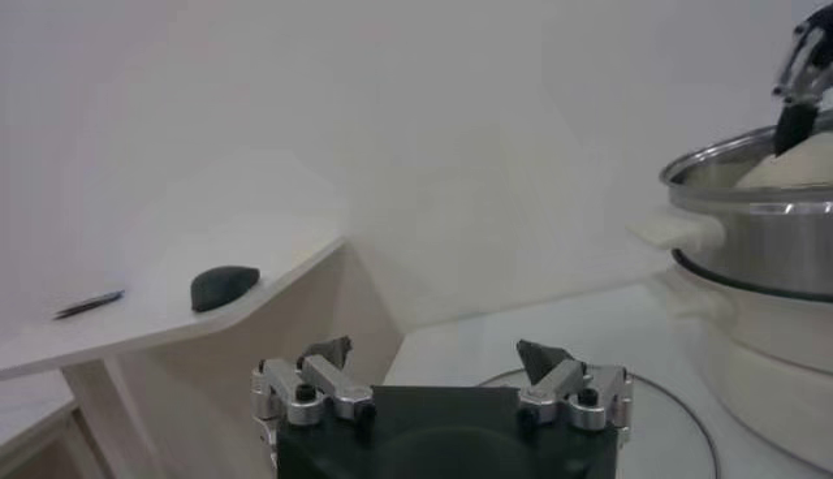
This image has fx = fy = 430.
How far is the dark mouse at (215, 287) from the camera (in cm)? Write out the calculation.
Actual span ~ 8.7 cm
Edge pixels: (192, 295), (259, 273)
Span in the image = sqrt((259 - 192)**2 + (295 - 273)**2) = 71 px
Depth = focal length * actual span / span in the image = 430 * 8.7 / 71 = 52.7 cm
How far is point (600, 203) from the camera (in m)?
0.67
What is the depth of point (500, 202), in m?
0.70
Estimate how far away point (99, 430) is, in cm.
82.8
